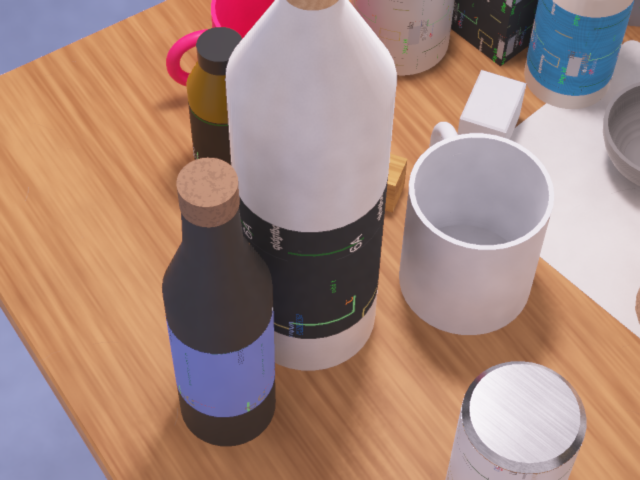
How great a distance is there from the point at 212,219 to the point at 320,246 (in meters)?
0.104

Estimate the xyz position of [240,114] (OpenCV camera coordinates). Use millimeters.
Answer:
(-40, -63, 668)

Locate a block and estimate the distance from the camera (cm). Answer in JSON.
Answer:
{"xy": [492, 106], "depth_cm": 92.6}

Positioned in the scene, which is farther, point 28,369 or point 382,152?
point 28,369

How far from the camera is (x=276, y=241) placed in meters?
0.736

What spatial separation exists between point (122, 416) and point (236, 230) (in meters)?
0.215

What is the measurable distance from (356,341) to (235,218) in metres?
0.209

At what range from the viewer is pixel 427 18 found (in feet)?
3.084

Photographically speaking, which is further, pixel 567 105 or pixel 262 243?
pixel 567 105

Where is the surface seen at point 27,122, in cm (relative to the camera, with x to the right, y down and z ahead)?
(-21.2, -8.5, 96.2)

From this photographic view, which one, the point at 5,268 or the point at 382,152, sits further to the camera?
the point at 5,268

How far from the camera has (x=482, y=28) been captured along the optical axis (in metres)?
0.987

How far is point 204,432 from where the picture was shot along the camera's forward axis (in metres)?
0.808

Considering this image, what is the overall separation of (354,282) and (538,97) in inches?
10.93

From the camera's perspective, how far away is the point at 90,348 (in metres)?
0.856

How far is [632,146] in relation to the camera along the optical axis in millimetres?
951

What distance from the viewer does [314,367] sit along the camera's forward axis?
846 mm

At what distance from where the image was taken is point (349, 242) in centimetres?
74.0
